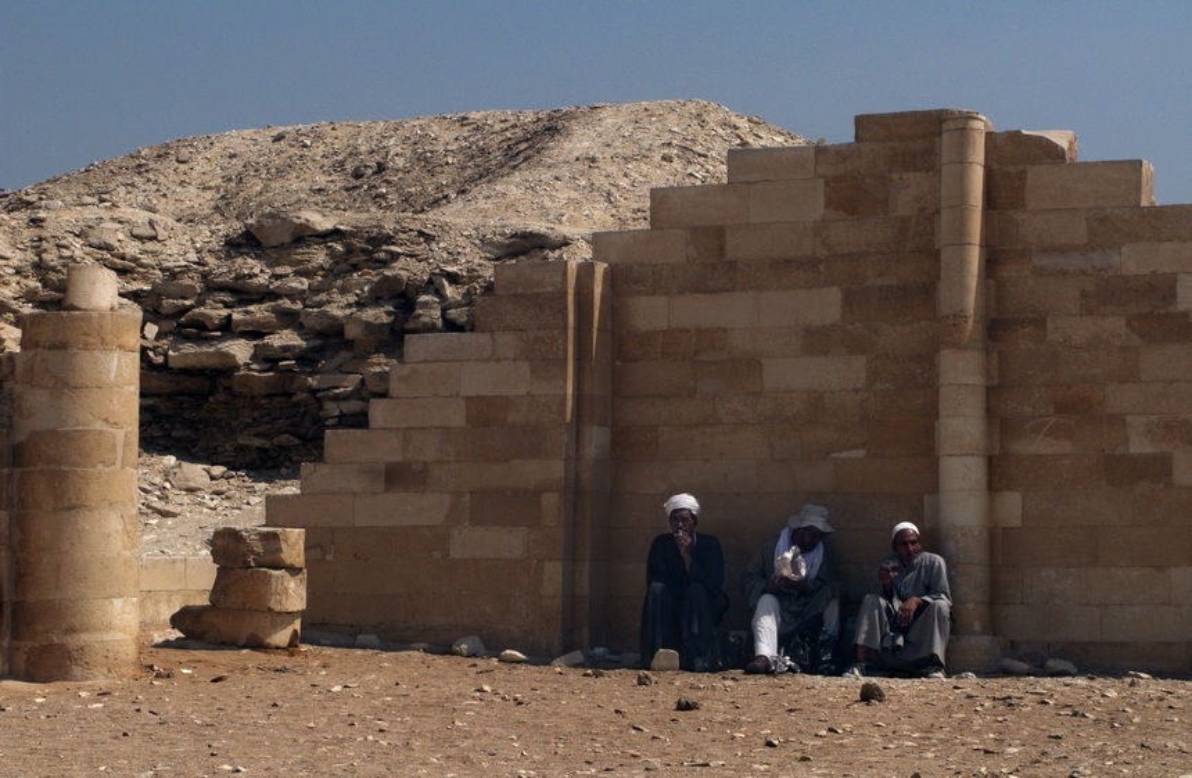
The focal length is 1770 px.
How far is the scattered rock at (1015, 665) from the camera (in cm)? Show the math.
Opposite edges: (996, 664), (1034, 670)
Real size ~ 27.9 cm
Size in pixels = sqrt((1034 - 996)**2 + (670 - 664)**2) = 38 px
Distance = focal length * real size / size in pixels = 1770 * 27.9 / 38 = 1299.6 cm
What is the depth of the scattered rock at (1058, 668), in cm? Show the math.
Opposite edges: (1042, 667), (1077, 667)
Real size ~ 25.1 cm
Size in pixels = 1077 - 1042 = 35 px
Distance = focal length * real size / size in pixels = 1770 * 25.1 / 35 = 1269.3 cm
